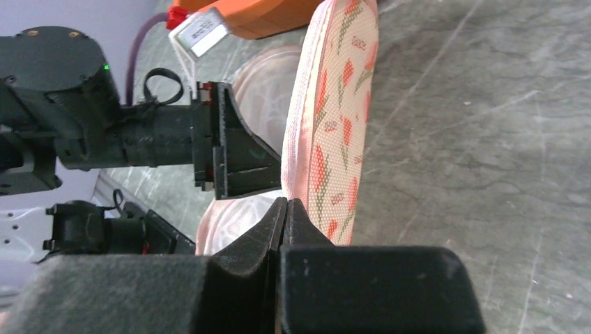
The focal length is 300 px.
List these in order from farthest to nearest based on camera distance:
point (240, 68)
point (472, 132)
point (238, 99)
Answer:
point (240, 68), point (238, 99), point (472, 132)

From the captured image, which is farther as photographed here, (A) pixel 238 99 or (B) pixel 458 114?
(A) pixel 238 99

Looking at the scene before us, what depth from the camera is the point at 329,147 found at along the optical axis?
0.159 metres

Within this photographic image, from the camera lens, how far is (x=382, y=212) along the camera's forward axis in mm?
281

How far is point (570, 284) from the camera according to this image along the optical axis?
19.5 cm

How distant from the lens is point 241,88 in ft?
1.260

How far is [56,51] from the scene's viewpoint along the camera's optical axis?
7.61 inches

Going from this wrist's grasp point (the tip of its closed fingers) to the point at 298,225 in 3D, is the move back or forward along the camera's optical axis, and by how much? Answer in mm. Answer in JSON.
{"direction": "back", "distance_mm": 48}

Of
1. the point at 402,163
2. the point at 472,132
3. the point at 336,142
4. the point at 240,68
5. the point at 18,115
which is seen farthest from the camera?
the point at 240,68

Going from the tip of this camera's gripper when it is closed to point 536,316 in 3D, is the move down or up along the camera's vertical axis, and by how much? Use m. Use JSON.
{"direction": "down", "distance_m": 0.084}

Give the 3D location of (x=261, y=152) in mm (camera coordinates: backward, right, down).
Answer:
(-279, -36, -12)

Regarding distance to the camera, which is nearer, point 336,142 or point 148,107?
point 336,142

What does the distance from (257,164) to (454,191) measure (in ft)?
0.559

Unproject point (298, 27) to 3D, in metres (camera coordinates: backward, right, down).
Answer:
(-0.390, -0.003, -0.179)

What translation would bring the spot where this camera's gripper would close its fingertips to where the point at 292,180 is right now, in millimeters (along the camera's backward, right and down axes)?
(-1, 1, -11)

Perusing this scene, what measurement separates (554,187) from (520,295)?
0.260 ft

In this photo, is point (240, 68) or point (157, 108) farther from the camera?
point (240, 68)

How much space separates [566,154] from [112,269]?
27.0cm

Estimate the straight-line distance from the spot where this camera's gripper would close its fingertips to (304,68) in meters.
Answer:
0.069

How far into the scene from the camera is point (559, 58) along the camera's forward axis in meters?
0.219

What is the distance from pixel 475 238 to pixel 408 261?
0.782 feet

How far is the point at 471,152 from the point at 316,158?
15.9cm

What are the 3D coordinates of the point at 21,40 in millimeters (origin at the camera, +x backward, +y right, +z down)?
(-188, -175, -79)

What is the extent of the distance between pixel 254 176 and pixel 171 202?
292mm

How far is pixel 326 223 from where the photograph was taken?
165mm

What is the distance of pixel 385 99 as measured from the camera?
0.298m

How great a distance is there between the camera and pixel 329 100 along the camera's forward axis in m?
0.155
